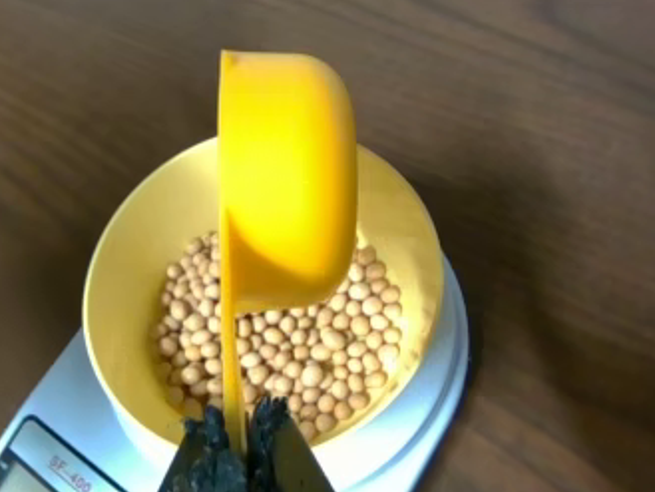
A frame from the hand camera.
(1) How far off is the spot at (351, 28) from whoever took this picture? Answer in a sentence.
Solution: The distance between the camera and the spot at (351, 28) comes out to 371 millimetres.
(2) How far off is the spot at (630, 32) from whoever took this picture? Answer in a sentence.
Solution: The z-distance from the camera to the spot at (630, 32) is 343 millimetres.
(3) Depth estimate for the spot at (415, 419), please. Answer in a sentence.
Solution: Measured from the camera, the spot at (415, 419) is 229 millimetres away.
(4) Relative to the camera, is the spot at (132, 128) nearer than the spot at (108, 487)? Reply YES or NO.
Solution: NO
(5) is the spot at (102, 24) further away than 900 millimetres from cam
Reply YES or NO.
Solution: NO
(6) Guess how far the spot at (490, 393) is from the lens. Answer in a sentence.
Solution: The camera sees the spot at (490, 393) at a depth of 267 millimetres.
